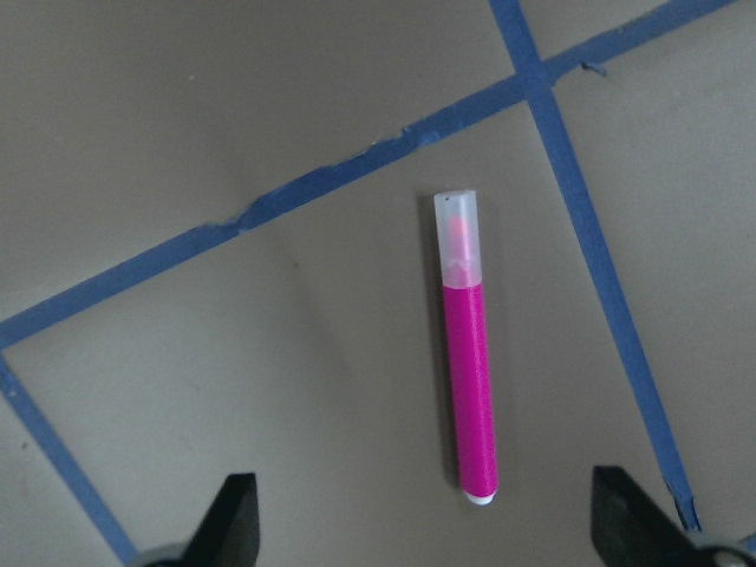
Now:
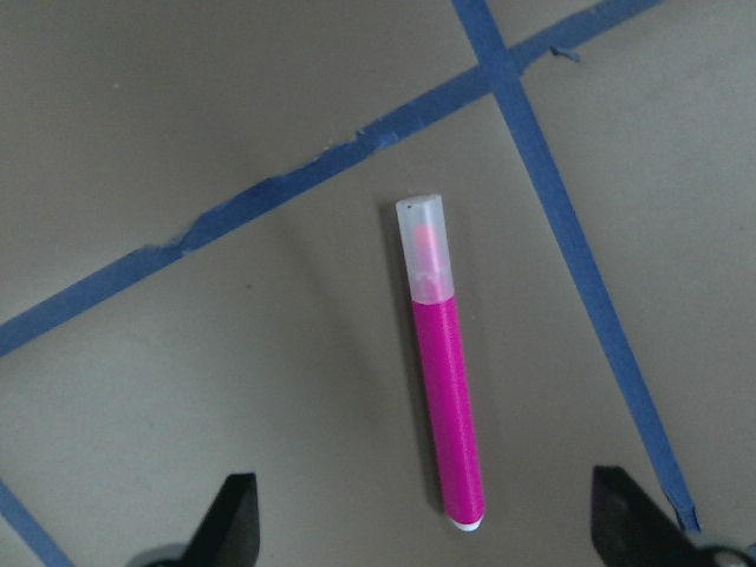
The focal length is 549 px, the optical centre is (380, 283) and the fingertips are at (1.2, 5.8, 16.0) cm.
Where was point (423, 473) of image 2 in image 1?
[442, 448]
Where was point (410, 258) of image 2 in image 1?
[444, 246]
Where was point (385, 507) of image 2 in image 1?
[404, 478]
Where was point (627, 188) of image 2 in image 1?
[644, 193]
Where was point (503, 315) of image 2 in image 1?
[525, 304]
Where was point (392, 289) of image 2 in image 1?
[425, 274]
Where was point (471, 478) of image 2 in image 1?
[487, 453]
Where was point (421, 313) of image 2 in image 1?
[450, 297]
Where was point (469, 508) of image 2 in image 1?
[483, 481]
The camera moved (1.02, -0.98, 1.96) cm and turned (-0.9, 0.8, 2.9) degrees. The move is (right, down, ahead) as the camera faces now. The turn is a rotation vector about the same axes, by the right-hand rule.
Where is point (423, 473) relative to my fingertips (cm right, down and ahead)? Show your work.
Match in image 1: (442, 448)
Lens distortion: small
Without the rotation = (442, 448) rotated by (0.9, -0.8, -2.9) degrees = (442, 435)
Shift in y = 435 - 473 = -38 px
Pixels from centre = 435 - 283 = 152 px
Depth = (focal length * move down - pixels from centre * move ahead) / shift = (549 * (-0.98) - 152 * 1.96) / (-38) = (-538.02 - 297.92) / (-38) = -835.94 / (-38) = 22.0 cm
Right of the camera = (x - centre x) * depth / focal length = (423 - 380) * 22.0 / 549 = 1.7 cm
Down from the camera = (y - centre y) * depth / focal length = (473 - 283) * 22.0 / 549 = 7.6 cm
Offset = (right, down, depth) - fingertips = (1.7, 7.6, 22.0) - (1.2, 5.8, 16.0) = (0.5, 1.8, 6.0) cm
Between the fingers? no
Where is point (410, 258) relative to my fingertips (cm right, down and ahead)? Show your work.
Match in image 1: (444, 246)
Lens distortion: small
Without the rotation = (444, 246) rotated by (0.9, -0.8, -2.9) degrees = (434, 234)
Shift in x = 434 - 410 = 24 px
Pixels from centre = 434 - 380 = 54 px
Depth = (focal length * move right - pixels from centre * move ahead) / shift = (549 * 1.02 - 54 * 1.96) / 24 = (559.98 - 105.84) / 24 = 454.14 / 24 = 18.9 cm
Right of the camera = (x - centre x) * depth / focal length = (410 - 380) * 18.9 / 549 = 1.0 cm
Down from the camera = (y - centre y) * depth / focal length = (258 - 283) * 18.9 / 549 = -0.9 cm
Offset = (right, down, depth) - fingertips = (1.0, -0.9, 18.9) - (1.2, 5.8, 16.0) = (-0.2, -6.7, 2.9) cm
Between the fingers? no
